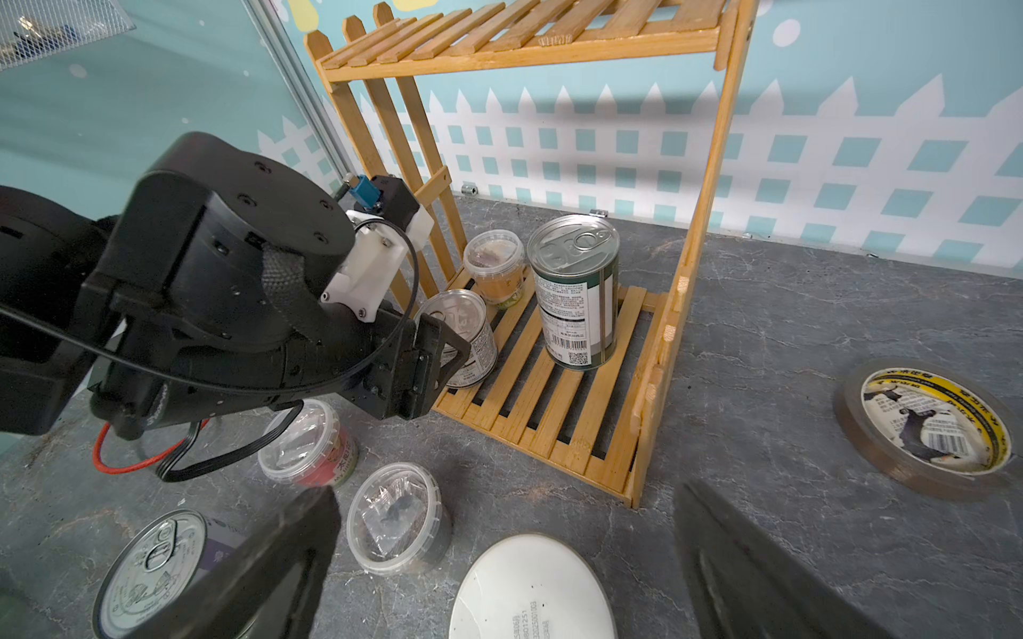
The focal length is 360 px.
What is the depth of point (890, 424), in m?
0.280
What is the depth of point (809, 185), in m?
0.430
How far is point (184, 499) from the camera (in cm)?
38.0
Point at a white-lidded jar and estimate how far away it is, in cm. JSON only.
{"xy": [399, 520], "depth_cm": 26.5}
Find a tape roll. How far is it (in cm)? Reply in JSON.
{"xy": [922, 464], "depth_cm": 25.9}
